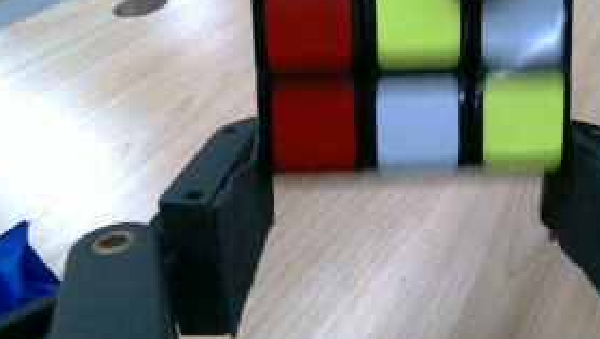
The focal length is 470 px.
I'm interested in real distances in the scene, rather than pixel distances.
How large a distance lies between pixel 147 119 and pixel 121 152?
3.1 cm

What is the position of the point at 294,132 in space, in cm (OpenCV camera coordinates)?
(-0.1, -0.7, 8.5)

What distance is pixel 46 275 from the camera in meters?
0.19

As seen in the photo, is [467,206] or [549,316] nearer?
[549,316]

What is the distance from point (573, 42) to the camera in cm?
29.9

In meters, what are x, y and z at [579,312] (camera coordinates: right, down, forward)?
(0.107, 0.055, 0.169)

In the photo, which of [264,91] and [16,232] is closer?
[264,91]

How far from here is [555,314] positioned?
17.1 cm

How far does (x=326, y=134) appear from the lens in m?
0.08

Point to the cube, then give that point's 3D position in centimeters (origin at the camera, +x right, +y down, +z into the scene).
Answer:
(413, 46), at (2.2, -2.4, 8.9)

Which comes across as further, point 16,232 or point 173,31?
point 173,31

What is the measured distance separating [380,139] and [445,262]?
0.13m

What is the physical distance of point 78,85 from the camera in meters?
0.35

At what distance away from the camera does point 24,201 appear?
0.27m

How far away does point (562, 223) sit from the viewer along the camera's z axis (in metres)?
0.09

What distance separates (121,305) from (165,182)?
0.679 feet

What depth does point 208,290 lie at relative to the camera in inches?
3.07

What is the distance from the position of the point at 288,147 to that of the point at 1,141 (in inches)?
11.45
